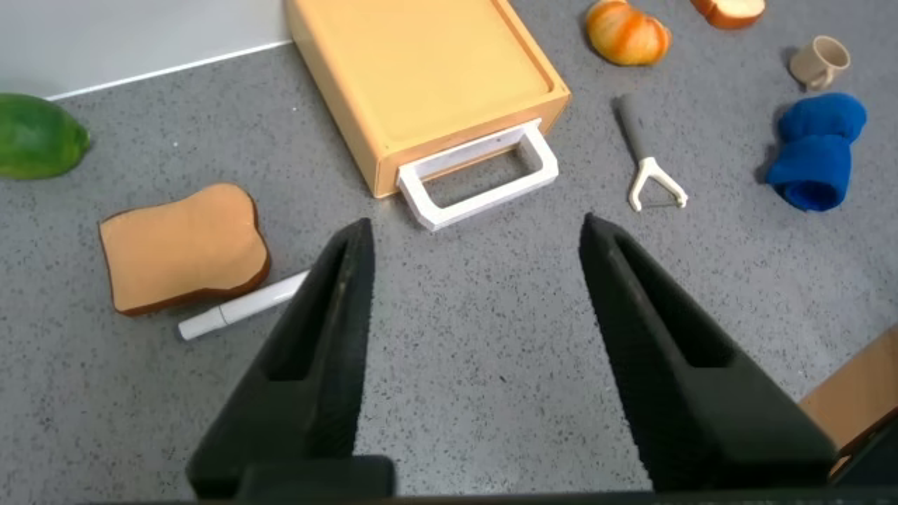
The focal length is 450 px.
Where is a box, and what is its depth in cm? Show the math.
Pixel: (421, 70)
Edge pixels: (325, 102), (523, 24)
Span in the image = √((523 - 325)² + (102 - 24)²) = 213 px
Real span ≈ 20.0 cm
Distance = focal length · real span / span in the image = 450 · 20.0 / 213 = 42.3 cm
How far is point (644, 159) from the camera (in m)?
0.483
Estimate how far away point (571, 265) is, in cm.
43.7
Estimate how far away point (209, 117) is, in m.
0.423
